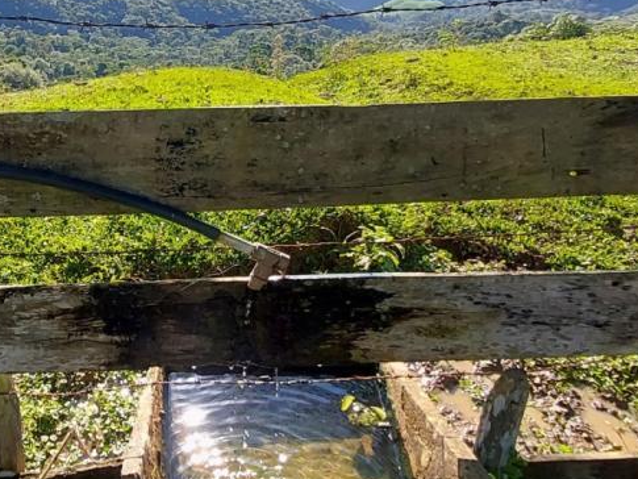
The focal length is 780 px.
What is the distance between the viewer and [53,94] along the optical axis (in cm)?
1890

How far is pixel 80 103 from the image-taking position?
15.3 m

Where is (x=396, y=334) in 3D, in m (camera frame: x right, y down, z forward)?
(0.22, 0.30, 2.54)

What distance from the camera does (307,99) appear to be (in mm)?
16205

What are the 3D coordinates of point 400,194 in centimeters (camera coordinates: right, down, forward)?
(23, -14, 245)

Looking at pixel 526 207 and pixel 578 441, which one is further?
pixel 526 207

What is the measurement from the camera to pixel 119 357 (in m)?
2.39

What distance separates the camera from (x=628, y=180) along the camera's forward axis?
262 centimetres

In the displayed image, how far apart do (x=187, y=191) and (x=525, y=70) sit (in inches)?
630

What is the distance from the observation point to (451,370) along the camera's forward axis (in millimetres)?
6036

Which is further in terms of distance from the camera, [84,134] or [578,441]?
[578,441]

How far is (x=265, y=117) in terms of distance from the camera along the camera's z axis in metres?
2.33

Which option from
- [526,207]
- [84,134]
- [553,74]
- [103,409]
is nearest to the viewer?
[84,134]

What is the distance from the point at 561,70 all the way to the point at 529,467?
15684 millimetres

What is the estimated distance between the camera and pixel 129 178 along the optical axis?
90.7 inches

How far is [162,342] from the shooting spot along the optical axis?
241 cm

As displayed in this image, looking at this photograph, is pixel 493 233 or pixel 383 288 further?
pixel 493 233

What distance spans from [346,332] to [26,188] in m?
1.08

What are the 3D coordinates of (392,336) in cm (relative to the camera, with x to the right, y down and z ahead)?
(21, 30, 254)

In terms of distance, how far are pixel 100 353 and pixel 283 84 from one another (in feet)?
59.4

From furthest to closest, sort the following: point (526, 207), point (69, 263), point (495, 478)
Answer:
1. point (526, 207)
2. point (69, 263)
3. point (495, 478)

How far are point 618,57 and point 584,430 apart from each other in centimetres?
1592

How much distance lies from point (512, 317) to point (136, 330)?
1189 mm
